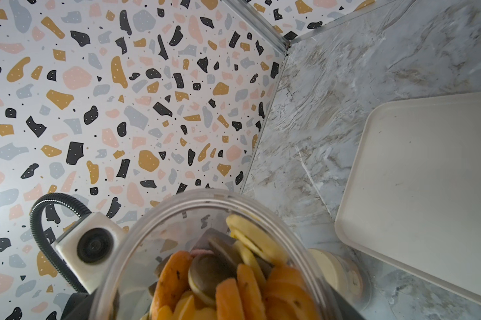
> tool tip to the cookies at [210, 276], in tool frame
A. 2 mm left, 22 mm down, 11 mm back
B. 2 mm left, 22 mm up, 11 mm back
B
